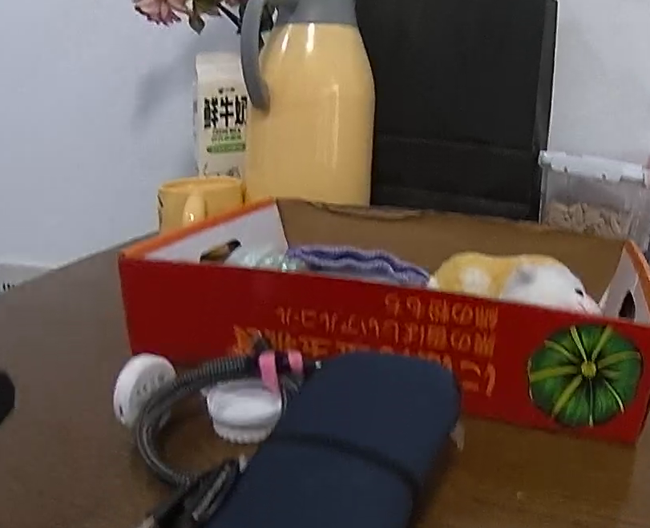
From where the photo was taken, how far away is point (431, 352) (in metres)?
0.31

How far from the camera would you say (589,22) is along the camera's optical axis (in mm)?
665

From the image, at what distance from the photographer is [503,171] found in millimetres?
650

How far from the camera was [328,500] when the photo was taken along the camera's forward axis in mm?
189

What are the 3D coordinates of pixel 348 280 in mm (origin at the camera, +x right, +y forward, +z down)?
(12, 314, 8)

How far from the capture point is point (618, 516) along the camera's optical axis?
22.2cm

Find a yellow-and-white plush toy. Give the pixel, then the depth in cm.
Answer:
(518, 280), 34.9 cm

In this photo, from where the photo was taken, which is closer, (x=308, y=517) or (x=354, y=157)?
(x=308, y=517)

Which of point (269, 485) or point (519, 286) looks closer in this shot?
point (269, 485)

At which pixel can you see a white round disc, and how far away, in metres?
[245, 412], 0.289 metres

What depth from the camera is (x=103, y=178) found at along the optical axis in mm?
1102

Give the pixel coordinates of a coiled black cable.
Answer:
(189, 448)

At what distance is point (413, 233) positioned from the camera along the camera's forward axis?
1.731ft

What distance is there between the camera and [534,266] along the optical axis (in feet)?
1.15

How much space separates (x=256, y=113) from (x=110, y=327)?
280 mm

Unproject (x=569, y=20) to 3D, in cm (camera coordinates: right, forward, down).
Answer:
(28.9, 67.7, -32.8)

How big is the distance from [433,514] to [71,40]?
1164 millimetres

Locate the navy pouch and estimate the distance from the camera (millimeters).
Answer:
(333, 496), 190 millimeters

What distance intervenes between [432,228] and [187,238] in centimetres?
21.0

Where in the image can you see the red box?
(397, 342)

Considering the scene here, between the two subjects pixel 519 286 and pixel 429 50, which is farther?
pixel 429 50

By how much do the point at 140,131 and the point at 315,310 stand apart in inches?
32.60
